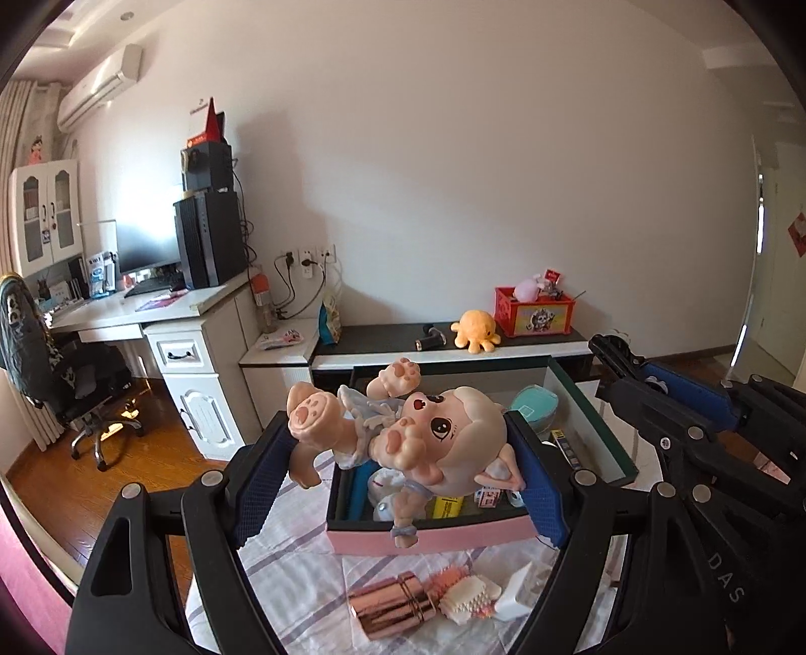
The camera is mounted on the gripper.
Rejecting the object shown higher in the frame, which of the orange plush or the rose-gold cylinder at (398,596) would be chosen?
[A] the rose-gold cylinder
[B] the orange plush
A
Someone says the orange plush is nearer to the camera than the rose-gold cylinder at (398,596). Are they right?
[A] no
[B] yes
A
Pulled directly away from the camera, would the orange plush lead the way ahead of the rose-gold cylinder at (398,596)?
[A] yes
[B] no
A
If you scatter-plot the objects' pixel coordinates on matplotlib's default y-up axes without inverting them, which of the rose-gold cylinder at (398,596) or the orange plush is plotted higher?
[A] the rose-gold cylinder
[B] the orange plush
A
